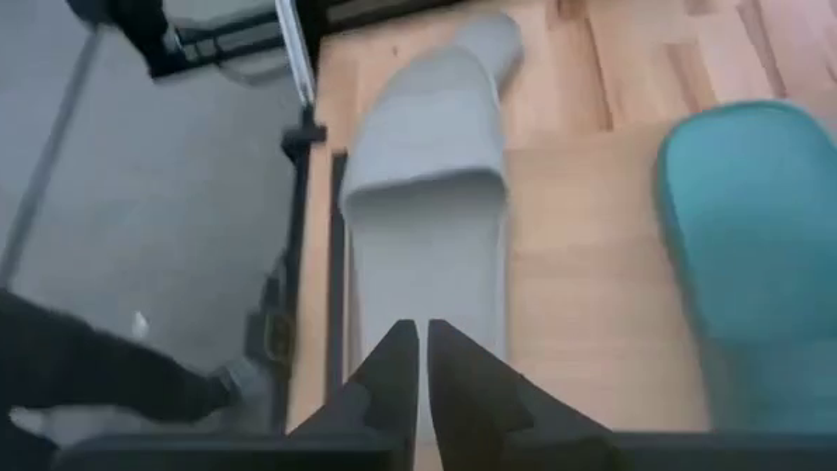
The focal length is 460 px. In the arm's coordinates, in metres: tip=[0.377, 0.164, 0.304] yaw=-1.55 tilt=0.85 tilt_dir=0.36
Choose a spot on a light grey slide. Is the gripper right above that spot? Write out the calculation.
Light grey slide: at (423, 190)
Going straight down, the gripper lands at: (507, 407)
Offset right in the picture ≈ -0.030 m
Offset up in the picture ≈ 0.116 m
Picture right, in the arm's axes = (cos(yaw), sin(yaw)) = (cos(-1.55), sin(-1.55)) = (0.021, -1.000)
Picture up, in the arm's axes = (-sin(yaw), cos(yaw)) = (1.000, 0.021)
Move = offset right × picture right + offset up × picture up = -0.030 × (0.021, -1.000) + 0.116 × (1.000, 0.021) = (0.115, 0.032) m
New position = tip + move = (0.377, 0.164) + (0.115, 0.032) = (0.492, 0.196) m
Distance to move = √(0.115² + 0.032²) = 0.119 m
Lined up (within 0.02 m)? 0.119 ≥ 0.02, so no
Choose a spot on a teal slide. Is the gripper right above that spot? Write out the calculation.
Teal slide: at (747, 156)
Going straight down, the gripper lands at: (507, 407)
Offset right in the picture ≈ 0.139 m
Offset up in the picture ≈ 0.118 m
Picture right, in the arm's axes = (cos(yaw), sin(yaw)) = (cos(-1.55), sin(-1.55)) = (0.021, -1.000)
Picture up, in the arm's axes = (-sin(yaw), cos(yaw)) = (1.000, 0.021)
Move = offset right × picture right + offset up × picture up = 0.139 × (0.021, -1.000) + 0.118 × (1.000, 0.021) = (0.121, -0.137) m
New position = tip + move = (0.377, 0.164) + (0.121, -0.137) = (0.498, 0.027) m
Distance to move = √(0.121² + (-0.137)²) = 0.183 m
Lined up (within 0.02 m)? 0.183 ≥ 0.02, so no
